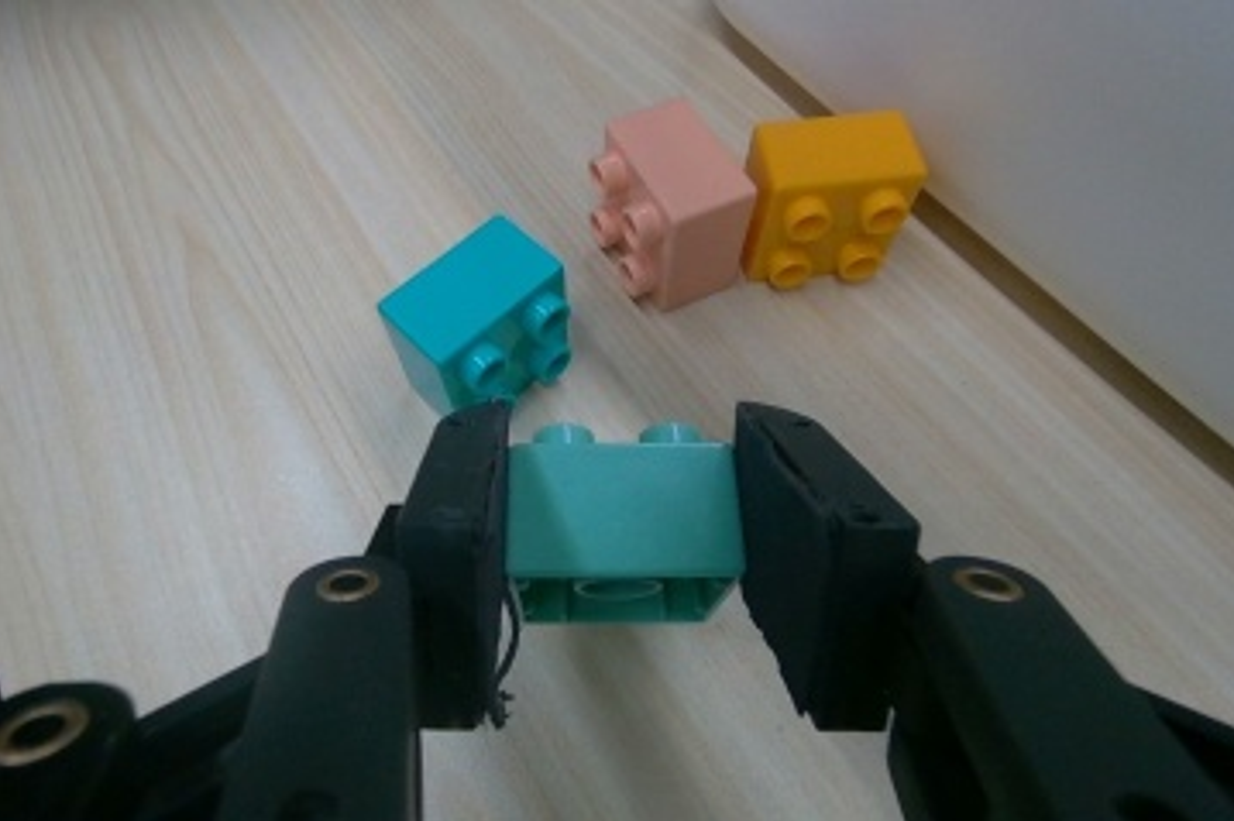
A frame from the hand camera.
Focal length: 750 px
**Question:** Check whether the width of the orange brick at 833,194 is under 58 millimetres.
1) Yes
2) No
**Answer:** 1)

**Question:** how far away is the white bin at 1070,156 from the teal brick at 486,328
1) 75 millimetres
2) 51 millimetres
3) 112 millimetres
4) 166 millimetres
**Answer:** 3)

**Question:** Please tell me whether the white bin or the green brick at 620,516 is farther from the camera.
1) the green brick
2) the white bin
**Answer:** 2)

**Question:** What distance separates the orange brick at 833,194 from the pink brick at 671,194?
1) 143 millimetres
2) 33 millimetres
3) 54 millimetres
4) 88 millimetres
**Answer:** 2)

